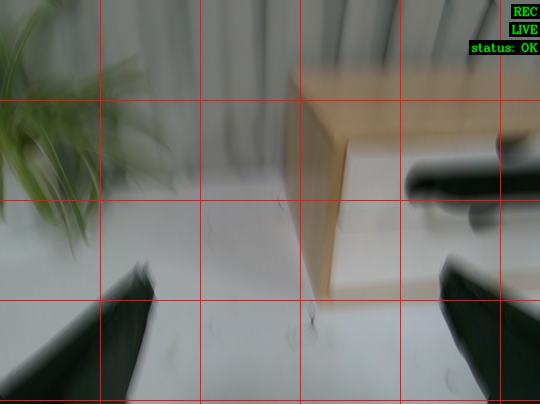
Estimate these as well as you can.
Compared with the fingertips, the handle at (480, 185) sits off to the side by 19.5 cm right.
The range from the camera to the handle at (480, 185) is 32.1 cm.
